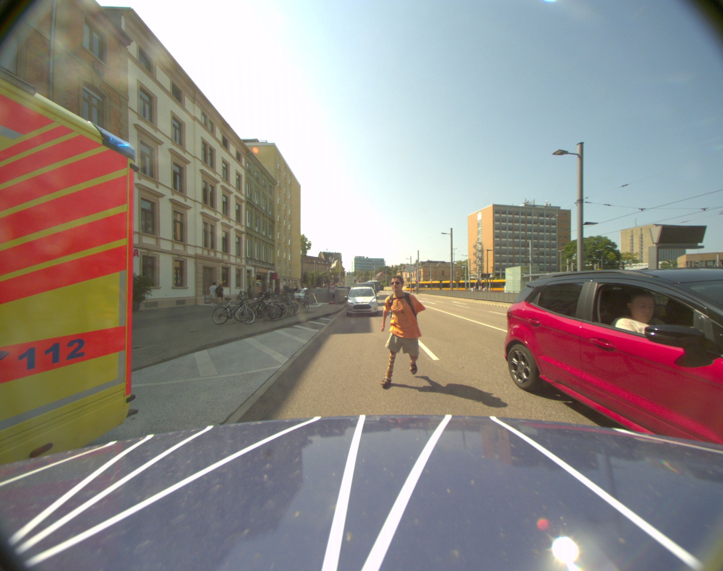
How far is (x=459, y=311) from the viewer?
16.1m

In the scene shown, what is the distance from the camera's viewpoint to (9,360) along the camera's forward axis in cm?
143

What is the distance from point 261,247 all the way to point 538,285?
35.5m

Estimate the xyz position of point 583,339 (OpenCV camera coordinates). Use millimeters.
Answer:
(2147, 495, 2466)

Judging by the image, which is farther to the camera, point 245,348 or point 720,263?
point 720,263

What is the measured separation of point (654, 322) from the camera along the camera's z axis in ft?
7.45

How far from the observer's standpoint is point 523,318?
3543mm

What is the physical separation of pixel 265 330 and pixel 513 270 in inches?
1539

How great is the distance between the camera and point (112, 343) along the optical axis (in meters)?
1.95

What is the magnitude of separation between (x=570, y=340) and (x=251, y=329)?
8880 mm

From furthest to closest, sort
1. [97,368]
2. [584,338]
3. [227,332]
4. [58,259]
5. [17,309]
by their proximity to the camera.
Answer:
1. [227,332]
2. [584,338]
3. [97,368]
4. [58,259]
5. [17,309]

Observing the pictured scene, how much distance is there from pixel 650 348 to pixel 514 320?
58.6 inches

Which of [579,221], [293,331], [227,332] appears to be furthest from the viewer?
[579,221]

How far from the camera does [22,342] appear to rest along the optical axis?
1485 millimetres

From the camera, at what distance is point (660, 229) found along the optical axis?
9.65 meters

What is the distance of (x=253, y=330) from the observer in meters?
8.78

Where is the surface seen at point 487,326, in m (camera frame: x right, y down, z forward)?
(4.89, 1.47, 9.94)

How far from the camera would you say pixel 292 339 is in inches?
319

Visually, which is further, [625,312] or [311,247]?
[311,247]

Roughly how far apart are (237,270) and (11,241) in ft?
93.4

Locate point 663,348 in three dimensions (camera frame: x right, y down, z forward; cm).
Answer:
(273, 54, 230)

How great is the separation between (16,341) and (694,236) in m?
16.9

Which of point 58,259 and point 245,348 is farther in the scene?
point 245,348
